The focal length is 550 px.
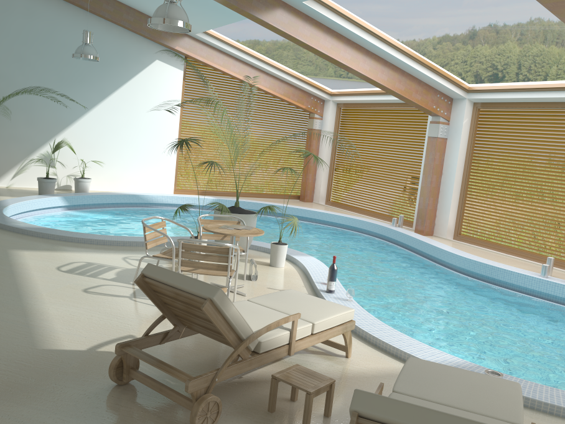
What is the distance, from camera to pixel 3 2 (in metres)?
12.1

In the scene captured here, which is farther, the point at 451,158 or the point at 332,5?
the point at 451,158

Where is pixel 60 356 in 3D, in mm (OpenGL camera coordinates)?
(-1665, -1084, -4124)

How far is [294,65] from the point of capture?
21393 mm

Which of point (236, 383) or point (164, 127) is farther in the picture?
point (164, 127)

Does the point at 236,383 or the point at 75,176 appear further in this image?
the point at 75,176

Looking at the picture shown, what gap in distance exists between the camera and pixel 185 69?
14598 mm

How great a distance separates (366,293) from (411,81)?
214 inches

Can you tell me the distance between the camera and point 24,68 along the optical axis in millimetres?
12558

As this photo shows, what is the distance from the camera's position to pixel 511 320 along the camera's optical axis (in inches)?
289

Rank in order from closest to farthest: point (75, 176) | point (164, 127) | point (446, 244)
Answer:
point (446, 244) → point (75, 176) → point (164, 127)

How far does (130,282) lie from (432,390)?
3.98 meters

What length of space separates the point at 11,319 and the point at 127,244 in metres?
3.34

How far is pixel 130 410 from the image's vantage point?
3.46 meters

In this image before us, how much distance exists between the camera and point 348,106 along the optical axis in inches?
618

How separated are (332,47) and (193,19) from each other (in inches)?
154

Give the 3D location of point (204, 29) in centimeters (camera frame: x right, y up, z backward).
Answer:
(-185, 432, -1306)

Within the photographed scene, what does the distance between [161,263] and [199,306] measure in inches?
158

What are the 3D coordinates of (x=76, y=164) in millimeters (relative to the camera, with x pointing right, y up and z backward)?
(-5047, 1172, -13459)

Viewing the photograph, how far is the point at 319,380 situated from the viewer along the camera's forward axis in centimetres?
360

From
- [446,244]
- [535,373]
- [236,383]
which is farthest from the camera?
[446,244]

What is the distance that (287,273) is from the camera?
24.5 ft

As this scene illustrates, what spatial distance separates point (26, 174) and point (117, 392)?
35.1ft
